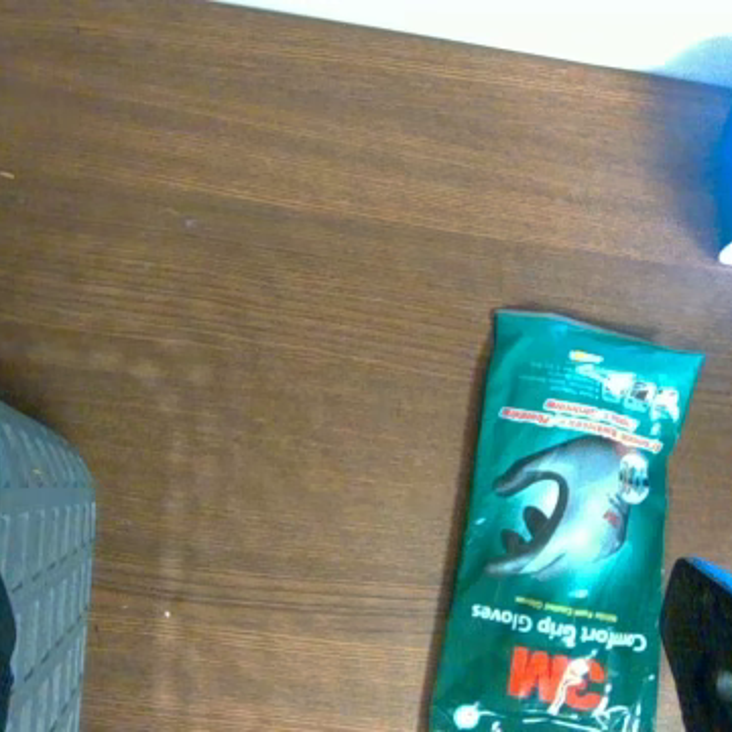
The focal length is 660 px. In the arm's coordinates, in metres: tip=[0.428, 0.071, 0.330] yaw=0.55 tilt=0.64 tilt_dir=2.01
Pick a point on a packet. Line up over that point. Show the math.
Packet: pixel (550, 659)
Spot straight below the gripper: (294, 513)
Gap right in the image ≈ 0.161 m
Gap up in the image ≈ -0.088 m
Image right, in the arm's axes = (cos(yaw), sin(yaw)) = (cos(0.55), sin(0.55)) = (0.853, 0.523)
Image up, in the arm's axes = (-sin(yaw), cos(yaw)) = (-0.523, 0.853)
Move = gap right × image right + gap up × image up = 0.161 × (0.853, 0.523) + (-0.088) × (-0.523, 0.853) = (0.183, 0.009) m
Target = tip + move = (0.428, 0.071) + (0.183, 0.009) = (0.611, 0.080) m
Distance to move = √(0.183² + 0.009²) = 0.183 m
Lined up before the move (within 0.02 m)? 0.183 ≥ 0.02, so no
